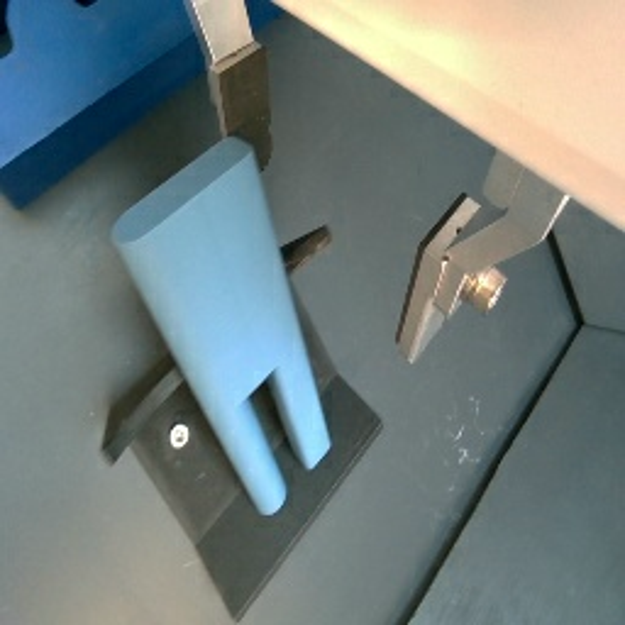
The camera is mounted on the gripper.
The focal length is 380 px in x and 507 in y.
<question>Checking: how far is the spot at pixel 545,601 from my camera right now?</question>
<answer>The spot at pixel 545,601 sits about 28.0 centimeters away.</answer>
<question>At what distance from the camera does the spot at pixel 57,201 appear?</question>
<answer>About 19.9 centimeters from the camera.</answer>
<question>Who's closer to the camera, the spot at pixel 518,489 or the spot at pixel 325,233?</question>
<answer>The spot at pixel 325,233, by the look of it.</answer>
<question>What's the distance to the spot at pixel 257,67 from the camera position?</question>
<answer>It's about 13.3 centimeters away.</answer>
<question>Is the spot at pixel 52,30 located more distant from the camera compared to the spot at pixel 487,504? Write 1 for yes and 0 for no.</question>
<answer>0</answer>
